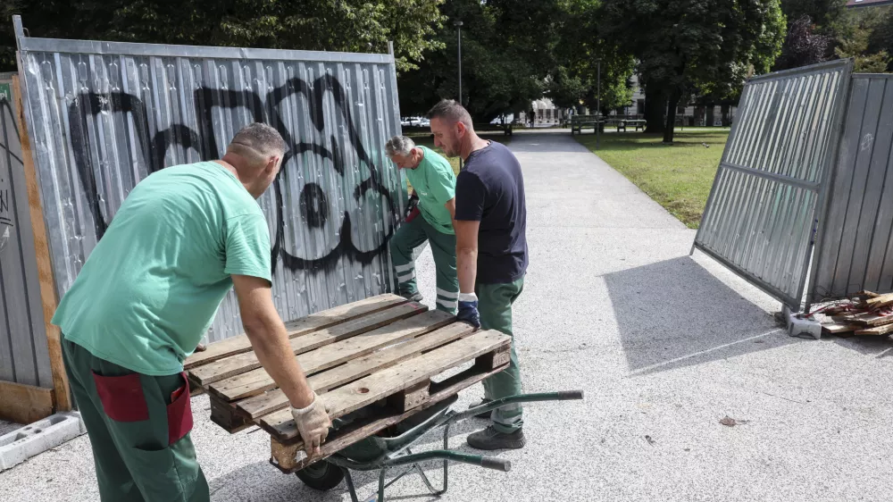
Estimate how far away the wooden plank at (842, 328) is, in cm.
559.0
